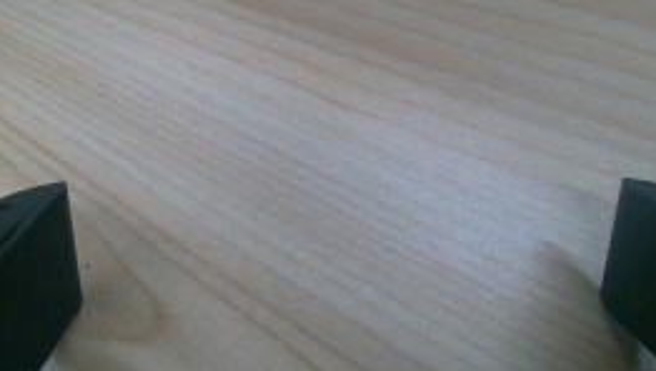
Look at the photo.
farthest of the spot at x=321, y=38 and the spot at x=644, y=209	the spot at x=321, y=38
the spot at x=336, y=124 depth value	5.1in
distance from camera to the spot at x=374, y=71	5.4in
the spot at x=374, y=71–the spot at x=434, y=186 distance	1.3in
